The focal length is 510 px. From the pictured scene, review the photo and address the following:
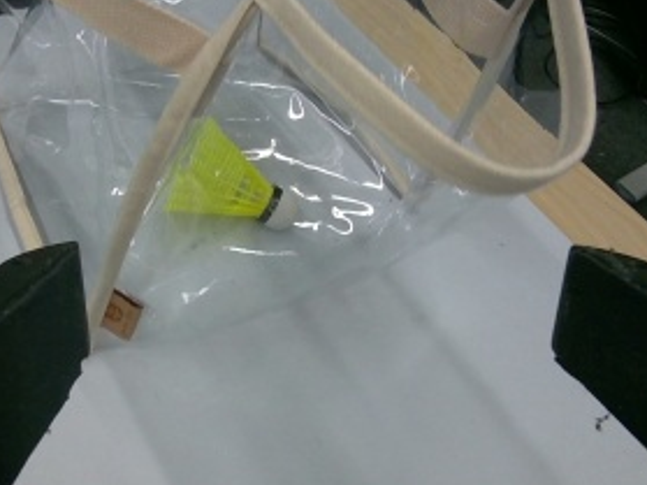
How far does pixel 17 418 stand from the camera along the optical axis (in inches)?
2.57

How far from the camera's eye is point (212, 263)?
313 millimetres

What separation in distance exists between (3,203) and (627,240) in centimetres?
45.1

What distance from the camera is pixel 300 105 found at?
0.396m

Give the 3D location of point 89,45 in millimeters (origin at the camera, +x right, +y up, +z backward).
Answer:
(-174, 147, -356)

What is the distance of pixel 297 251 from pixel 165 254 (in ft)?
0.277

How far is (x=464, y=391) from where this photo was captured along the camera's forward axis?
0.305m

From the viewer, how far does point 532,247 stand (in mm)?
368

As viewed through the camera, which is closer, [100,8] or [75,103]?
[100,8]

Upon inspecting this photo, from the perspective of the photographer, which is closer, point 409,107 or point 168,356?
point 409,107

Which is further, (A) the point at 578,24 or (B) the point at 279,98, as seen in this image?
(B) the point at 279,98

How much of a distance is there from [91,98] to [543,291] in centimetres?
34.2

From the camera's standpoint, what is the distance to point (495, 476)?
0.283 meters

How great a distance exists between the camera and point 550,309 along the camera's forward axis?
1.130 feet

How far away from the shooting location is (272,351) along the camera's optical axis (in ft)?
0.961

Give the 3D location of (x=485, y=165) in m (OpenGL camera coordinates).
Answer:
(0.039, 0.019, -0.127)
